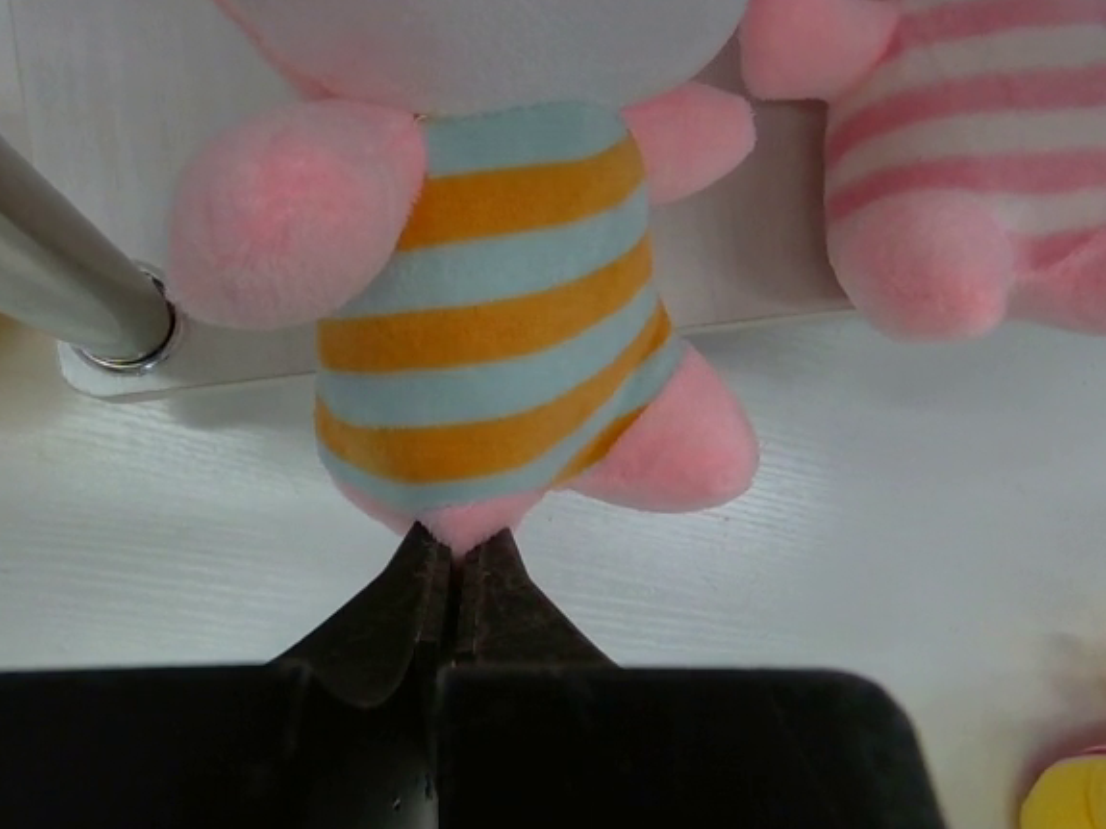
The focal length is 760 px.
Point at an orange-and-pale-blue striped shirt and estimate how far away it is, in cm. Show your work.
Location: (487, 370)
Opposite edges: (444, 120), (518, 492)
Apparent size = √((518 - 444)² + (492 - 120)²) = 379 px
Real size ≈ 6.0 cm
Depth = focal length · real size / apparent size = 760 · 6.0 / 379 = 12.0 cm
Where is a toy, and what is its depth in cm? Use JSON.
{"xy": [445, 210], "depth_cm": 10.8}
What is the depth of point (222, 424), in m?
0.266
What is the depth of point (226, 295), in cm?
8.5
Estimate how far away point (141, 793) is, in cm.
3.1
